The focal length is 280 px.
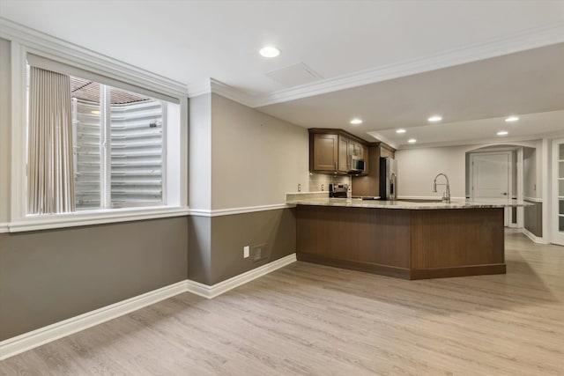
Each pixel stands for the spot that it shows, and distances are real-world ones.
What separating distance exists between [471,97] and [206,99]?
2.94 metres

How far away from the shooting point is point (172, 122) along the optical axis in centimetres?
320

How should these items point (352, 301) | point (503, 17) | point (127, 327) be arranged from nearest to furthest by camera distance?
point (503, 17)
point (127, 327)
point (352, 301)

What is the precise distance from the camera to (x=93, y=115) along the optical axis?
2701 mm

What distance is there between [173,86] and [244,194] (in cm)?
145

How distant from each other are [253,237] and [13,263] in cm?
227

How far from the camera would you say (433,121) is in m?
4.32

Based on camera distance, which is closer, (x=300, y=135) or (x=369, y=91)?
(x=369, y=91)

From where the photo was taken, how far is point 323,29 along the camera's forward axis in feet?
6.66

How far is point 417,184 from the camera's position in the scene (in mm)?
7660

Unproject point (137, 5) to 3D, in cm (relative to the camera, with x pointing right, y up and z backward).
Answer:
(-90, 114, -177)

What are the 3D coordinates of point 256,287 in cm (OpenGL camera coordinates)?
(-31, -117, -333)

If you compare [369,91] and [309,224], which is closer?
[369,91]

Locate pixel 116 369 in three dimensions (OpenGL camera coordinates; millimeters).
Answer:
(-1083, -1190, -1854)

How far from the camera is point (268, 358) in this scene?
1.97 metres

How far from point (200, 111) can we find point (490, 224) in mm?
3929

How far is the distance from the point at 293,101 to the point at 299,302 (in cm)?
225

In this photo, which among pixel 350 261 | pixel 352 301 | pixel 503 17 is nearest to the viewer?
pixel 503 17

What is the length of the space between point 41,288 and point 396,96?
3.71 m

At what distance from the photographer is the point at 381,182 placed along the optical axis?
6539 mm

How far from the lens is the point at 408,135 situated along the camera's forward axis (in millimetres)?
6152

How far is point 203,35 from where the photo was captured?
2115 mm

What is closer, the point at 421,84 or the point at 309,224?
the point at 421,84
